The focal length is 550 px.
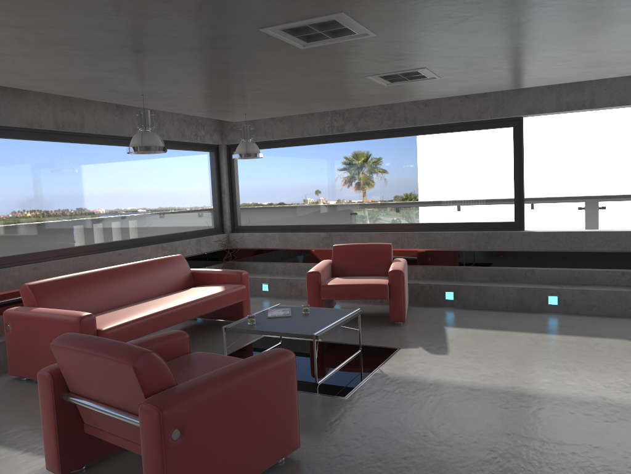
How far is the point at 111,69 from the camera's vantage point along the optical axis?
13.9 feet

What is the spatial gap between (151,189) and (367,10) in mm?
5467

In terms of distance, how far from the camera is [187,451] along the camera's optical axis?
2.66 meters

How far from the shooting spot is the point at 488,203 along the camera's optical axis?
749 centimetres

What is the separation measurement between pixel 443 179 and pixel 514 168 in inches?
37.6

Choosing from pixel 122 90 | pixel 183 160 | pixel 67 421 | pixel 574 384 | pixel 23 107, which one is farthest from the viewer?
pixel 183 160

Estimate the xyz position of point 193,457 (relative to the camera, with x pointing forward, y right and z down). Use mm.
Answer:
(2695, -603, 1084)

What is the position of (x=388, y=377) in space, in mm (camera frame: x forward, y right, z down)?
(4713, 630, 1209)

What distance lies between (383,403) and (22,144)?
4814 millimetres

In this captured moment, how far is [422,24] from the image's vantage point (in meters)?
3.45

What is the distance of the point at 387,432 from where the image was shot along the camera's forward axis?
144 inches

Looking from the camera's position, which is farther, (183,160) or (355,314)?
(183,160)

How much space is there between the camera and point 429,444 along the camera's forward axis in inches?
136

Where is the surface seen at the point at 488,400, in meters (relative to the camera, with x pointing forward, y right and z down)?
(4.11, 1.30, 1.23)

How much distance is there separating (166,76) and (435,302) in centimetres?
458

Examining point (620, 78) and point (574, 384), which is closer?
point (574, 384)

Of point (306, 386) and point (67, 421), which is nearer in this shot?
point (67, 421)

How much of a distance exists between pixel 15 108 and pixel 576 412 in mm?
6004

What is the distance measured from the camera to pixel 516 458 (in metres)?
3.23

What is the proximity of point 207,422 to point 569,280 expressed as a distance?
5.66m

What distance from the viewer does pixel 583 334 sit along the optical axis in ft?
18.7

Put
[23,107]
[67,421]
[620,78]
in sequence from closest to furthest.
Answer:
[67,421], [23,107], [620,78]

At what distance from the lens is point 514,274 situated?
23.8 feet
